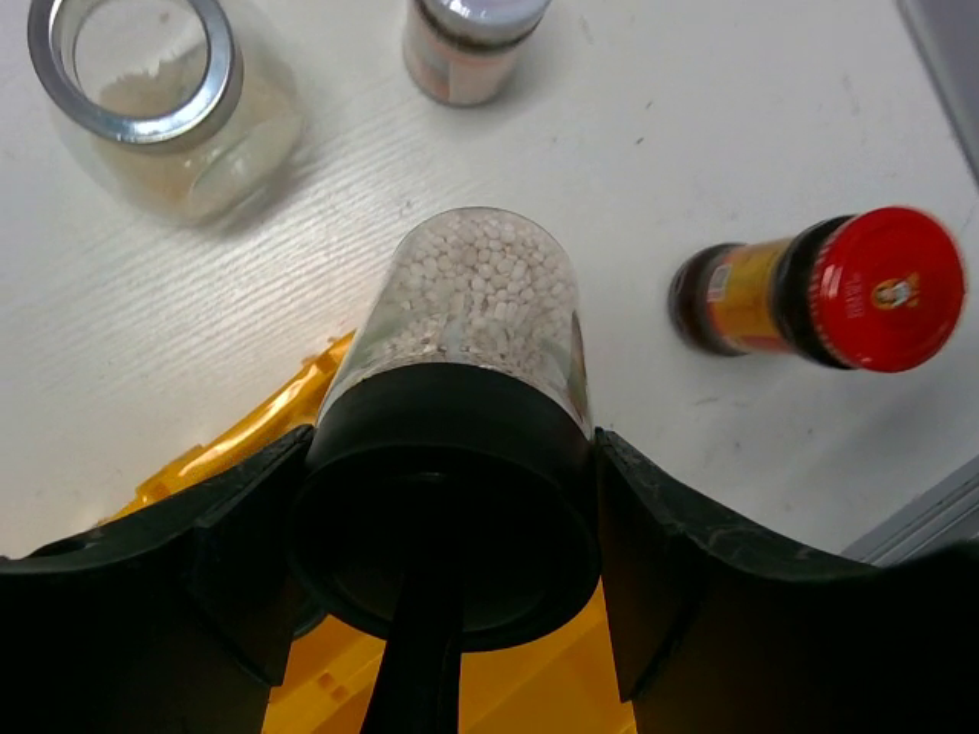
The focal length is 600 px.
Give me the longest visible dimension of the red-lidded jar. 13.6 centimeters
How much distance separates the camera from the red-lidded jar? 23.2 centimeters
check: width of the red-lidded jar < 10 centimeters? Yes
